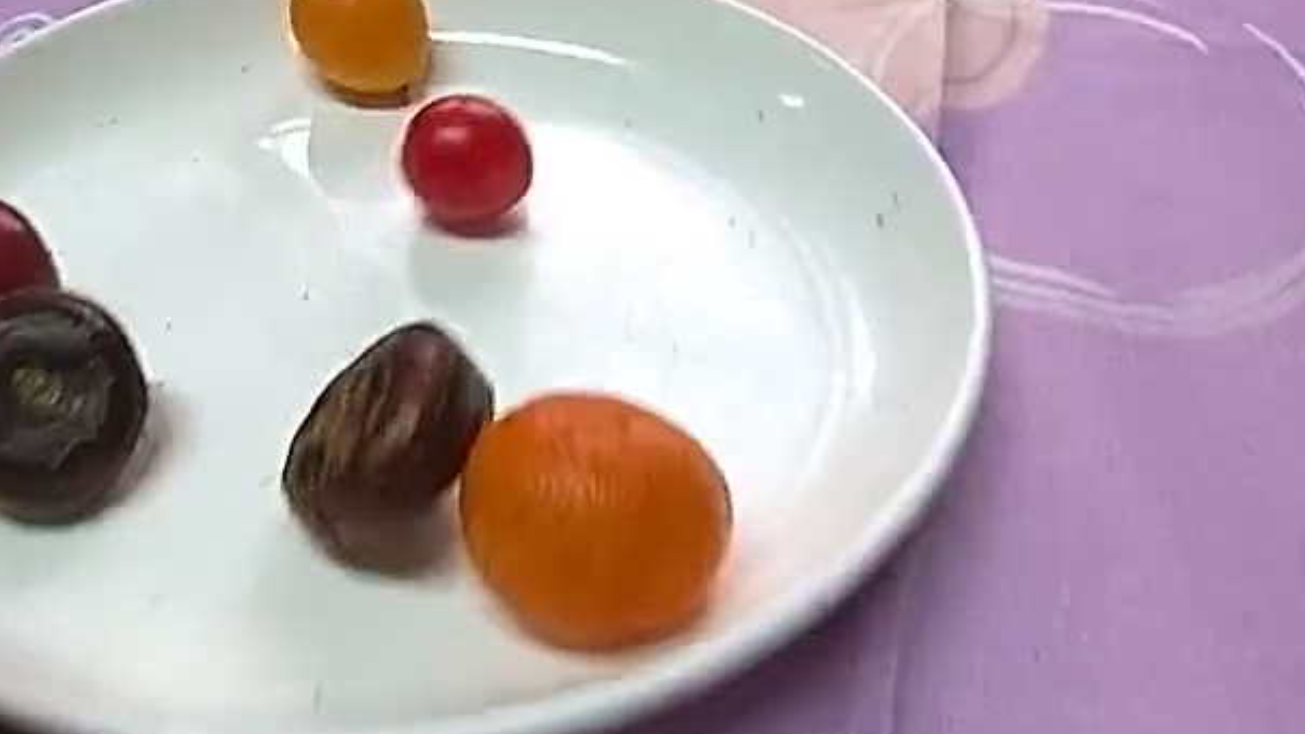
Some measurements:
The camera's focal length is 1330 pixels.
To set a cup at the far right of the pair in the image, next to which object should it go, the large orange citrus @ (598, 519) or the dark brown fruit @ (389, 443)? -> The large orange citrus.
Drag the small orange fruit @ (361, 22) horizontally toward the nearest side edge of the frame. Which of its sides is at the front, right or left? -> Left.
In a mirror-image copy of the picture, is the small orange fruit @ (361, 22) farther right than the large orange citrus @ (598, 519)? -> Yes.
Should a person facing the camera turn left to look at the dark brown fruit @ (389, 443)? -> No.
